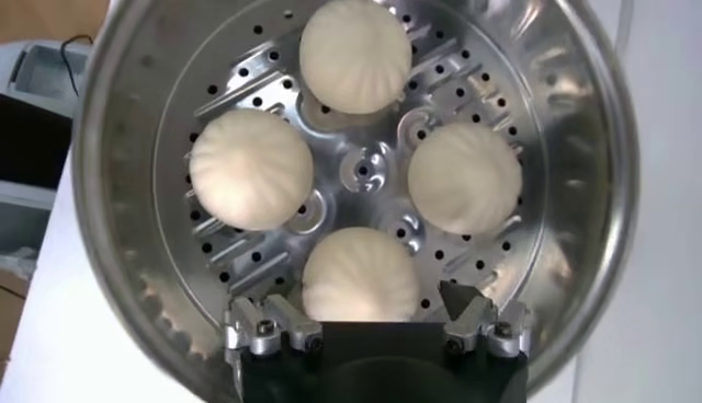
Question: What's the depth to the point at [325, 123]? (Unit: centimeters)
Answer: The point at [325, 123] sits 25.2 centimetres from the camera.

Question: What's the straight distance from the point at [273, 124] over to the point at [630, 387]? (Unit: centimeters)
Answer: As the crow flies, the point at [273, 124] to the point at [630, 387] is 48.9 centimetres.

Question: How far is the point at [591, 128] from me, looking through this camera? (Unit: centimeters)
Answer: Seen from the camera, the point at [591, 128] lies at a depth of 20.8 centimetres.

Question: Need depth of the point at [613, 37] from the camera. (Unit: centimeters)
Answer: The point at [613, 37] appears at a camera distance of 44.8 centimetres.

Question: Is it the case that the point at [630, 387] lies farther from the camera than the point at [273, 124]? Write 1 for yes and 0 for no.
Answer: 1

